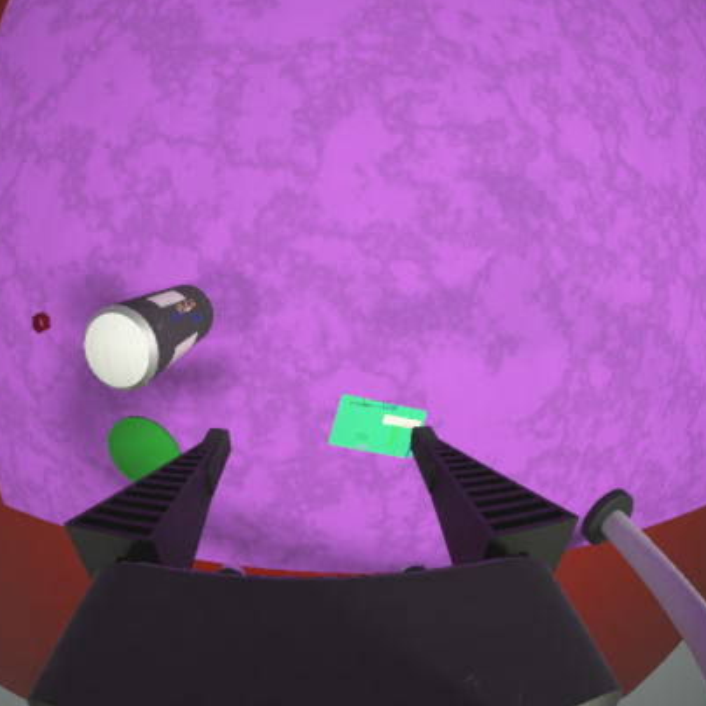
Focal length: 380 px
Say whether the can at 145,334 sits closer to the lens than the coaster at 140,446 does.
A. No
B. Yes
B. Yes
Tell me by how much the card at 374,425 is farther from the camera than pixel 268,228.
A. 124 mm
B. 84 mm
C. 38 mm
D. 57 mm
D. 57 mm
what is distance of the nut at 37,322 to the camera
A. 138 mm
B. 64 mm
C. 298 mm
C. 298 mm
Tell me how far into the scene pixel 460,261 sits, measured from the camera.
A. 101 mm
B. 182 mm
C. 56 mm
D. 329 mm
D. 329 mm
